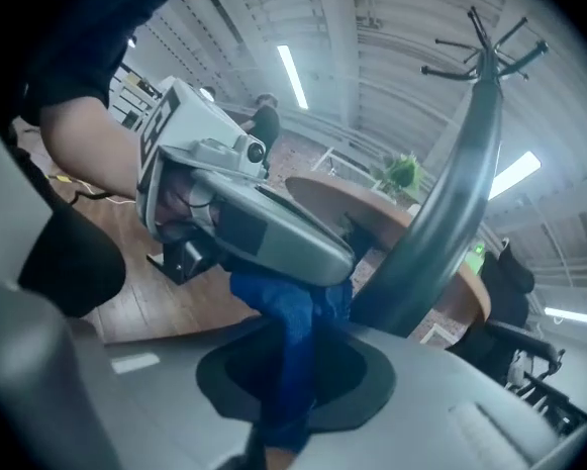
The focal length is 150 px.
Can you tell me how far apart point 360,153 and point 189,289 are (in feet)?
11.366

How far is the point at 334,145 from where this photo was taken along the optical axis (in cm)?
298.7

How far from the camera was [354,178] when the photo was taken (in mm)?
2440

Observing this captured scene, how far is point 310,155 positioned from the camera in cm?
316.7

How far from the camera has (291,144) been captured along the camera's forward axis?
3.366m

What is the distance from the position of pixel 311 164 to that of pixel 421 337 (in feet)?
13.644

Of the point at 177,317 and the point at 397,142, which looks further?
the point at 397,142

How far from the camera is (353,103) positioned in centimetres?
202.5

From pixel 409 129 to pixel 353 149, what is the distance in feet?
3.934

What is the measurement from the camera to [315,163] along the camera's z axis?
3.098 metres

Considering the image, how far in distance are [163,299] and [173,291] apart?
7.9cm

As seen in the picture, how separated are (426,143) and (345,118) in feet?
4.800

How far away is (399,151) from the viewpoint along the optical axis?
7.842ft

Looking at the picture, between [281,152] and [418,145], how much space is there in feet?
9.383

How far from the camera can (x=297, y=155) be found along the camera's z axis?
3263 mm

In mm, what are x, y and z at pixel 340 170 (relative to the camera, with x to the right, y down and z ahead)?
(830, -1151, 2522)

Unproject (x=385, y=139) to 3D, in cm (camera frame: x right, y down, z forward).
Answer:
(177.3, -188.2, 243.6)

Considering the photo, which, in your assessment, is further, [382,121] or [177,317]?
[382,121]

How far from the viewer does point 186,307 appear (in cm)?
58.6

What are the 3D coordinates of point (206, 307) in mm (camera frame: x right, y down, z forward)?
(-445, 365, 674)
